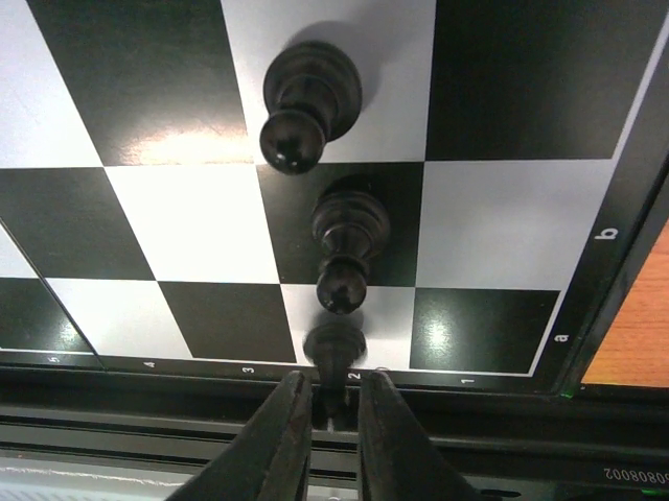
### The small black pawn near 312,91: how wide?
Something like 0.015 m.

